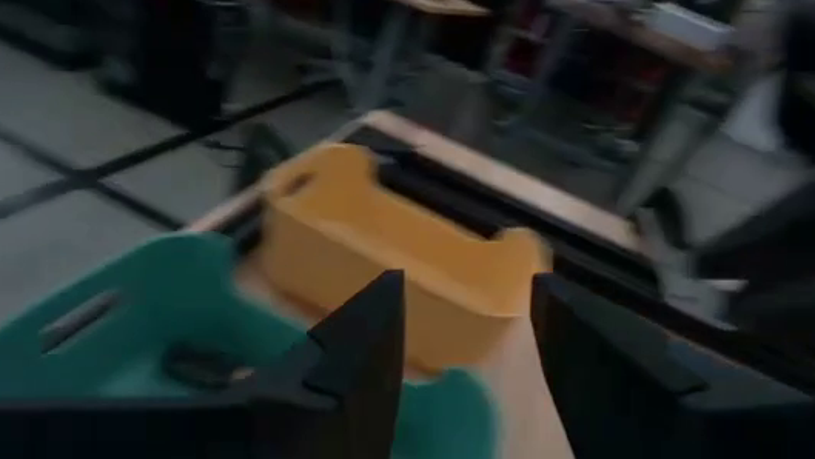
**Robot, how far are your fingertips from the teal bin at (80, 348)?
A) 2.7 in
B) 5.9 in**
B)

